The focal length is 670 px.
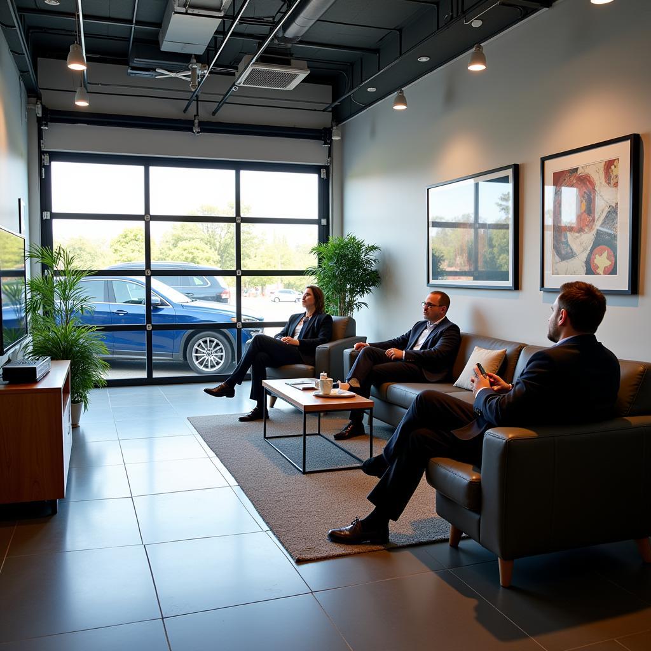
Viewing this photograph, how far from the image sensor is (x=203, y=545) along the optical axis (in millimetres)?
3133

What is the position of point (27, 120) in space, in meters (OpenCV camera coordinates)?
(-3.09, -2.13, 6.91)

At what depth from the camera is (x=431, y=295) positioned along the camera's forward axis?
552 cm

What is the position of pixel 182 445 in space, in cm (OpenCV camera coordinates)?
(-106, 90, 496)

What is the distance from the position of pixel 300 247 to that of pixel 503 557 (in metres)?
6.02

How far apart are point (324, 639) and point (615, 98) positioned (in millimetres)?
3451

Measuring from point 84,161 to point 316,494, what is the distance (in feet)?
17.1

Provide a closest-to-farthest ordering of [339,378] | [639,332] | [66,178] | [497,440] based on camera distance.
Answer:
[497,440] < [639,332] < [339,378] < [66,178]

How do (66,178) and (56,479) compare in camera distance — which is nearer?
(56,479)

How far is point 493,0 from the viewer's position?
449 cm

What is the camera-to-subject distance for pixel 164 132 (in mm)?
7527

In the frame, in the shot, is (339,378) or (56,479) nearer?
(56,479)

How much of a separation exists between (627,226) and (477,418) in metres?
1.70

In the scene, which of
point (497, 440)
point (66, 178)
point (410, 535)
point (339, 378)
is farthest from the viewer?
point (66, 178)

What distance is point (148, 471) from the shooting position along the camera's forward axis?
433cm

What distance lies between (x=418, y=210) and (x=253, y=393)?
2.32 meters

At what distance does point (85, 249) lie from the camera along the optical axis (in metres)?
7.42

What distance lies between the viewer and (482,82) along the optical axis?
17.3 ft

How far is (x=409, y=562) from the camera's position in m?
2.96

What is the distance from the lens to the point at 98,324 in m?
7.50

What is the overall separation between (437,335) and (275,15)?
2.84 metres

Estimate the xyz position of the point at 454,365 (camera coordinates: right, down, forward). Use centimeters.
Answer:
(103, 32, 534)

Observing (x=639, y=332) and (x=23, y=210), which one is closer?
(x=639, y=332)
